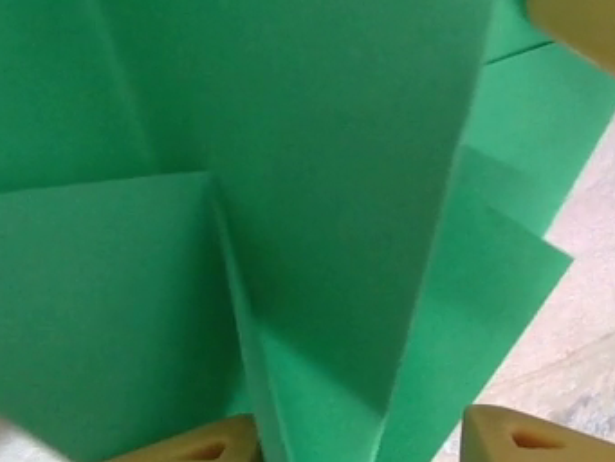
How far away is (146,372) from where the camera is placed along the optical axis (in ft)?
0.30

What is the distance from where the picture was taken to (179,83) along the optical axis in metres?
0.08

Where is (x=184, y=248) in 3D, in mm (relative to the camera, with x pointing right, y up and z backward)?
(-15, -2, -88)

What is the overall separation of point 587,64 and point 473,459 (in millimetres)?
77

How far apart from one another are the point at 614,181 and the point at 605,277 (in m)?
0.03

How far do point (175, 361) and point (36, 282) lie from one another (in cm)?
2.0

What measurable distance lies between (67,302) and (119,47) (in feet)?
0.10

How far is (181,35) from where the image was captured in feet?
0.26

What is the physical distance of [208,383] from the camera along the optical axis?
9.6 centimetres

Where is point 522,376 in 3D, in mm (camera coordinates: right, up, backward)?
(52, -35, -169)

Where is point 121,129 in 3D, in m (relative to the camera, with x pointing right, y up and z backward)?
(-0.024, 0.013, -0.093)

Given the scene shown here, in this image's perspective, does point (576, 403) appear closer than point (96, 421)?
No

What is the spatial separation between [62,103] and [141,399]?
0.126 ft

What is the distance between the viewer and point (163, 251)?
0.09 meters

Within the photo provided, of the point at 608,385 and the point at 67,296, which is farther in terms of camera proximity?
the point at 608,385

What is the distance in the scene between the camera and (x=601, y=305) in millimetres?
179

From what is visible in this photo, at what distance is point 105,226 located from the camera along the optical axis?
84 millimetres

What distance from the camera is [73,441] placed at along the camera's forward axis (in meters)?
0.09

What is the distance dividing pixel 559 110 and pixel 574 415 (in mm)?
98

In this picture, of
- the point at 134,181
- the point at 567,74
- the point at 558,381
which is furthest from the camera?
the point at 558,381

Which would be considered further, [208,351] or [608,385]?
[608,385]

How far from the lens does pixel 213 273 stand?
3.60 inches

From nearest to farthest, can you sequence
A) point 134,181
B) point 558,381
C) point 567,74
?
point 134,181, point 567,74, point 558,381
